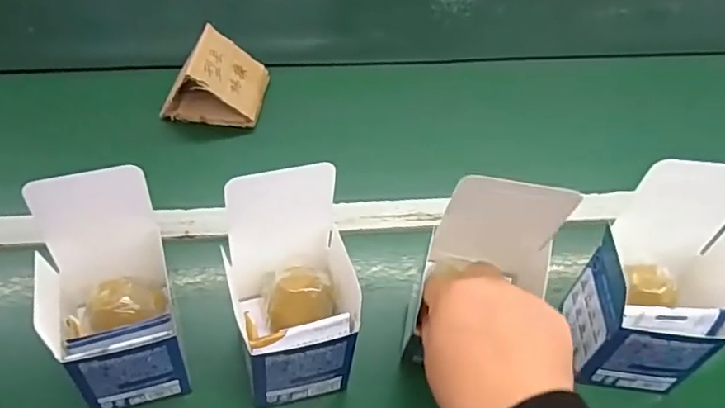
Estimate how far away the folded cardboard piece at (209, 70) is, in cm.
70.0
